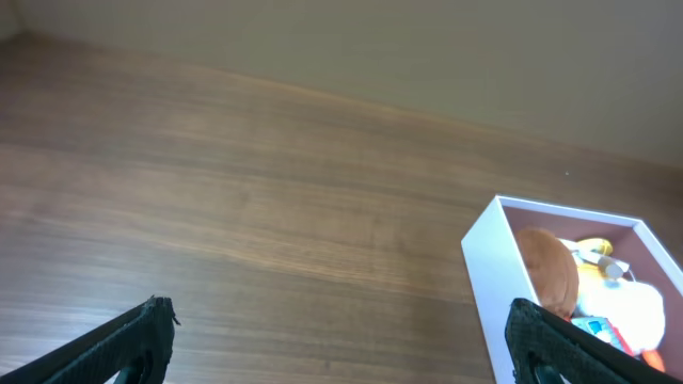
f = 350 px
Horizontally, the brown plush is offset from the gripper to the right.
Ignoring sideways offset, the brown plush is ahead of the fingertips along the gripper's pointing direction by 22.2 centimeters.
